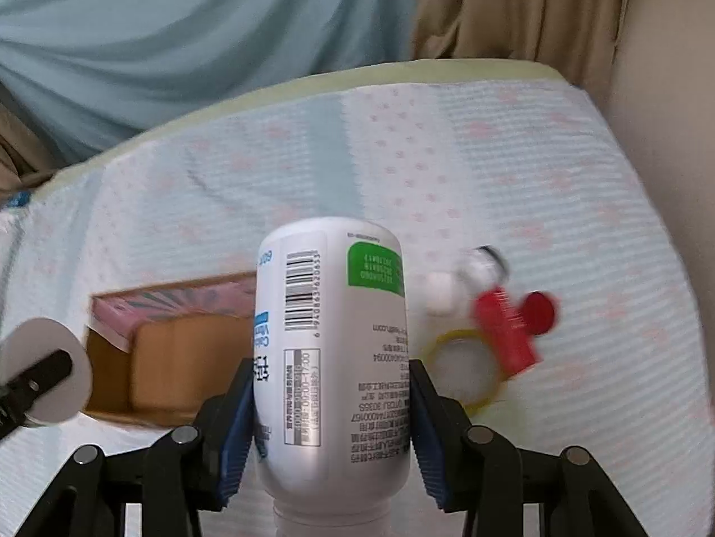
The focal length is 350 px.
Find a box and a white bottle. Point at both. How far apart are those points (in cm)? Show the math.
Box: pixel (164, 347), depth: about 47.5 cm
White bottle: pixel (329, 331), depth: about 9.0 cm
Offset in the image plane: about 26.5 cm
Depth offset = 47.5 - 9.0 = 38.5 cm
Straight-line distance = sqrt(offset in the image plane^2 + depth offset^2) = sqrt(26.5^2 + 38.5^2) = 46.7 cm
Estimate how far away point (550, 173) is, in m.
0.451
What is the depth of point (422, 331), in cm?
41.5
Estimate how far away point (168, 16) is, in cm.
60.7
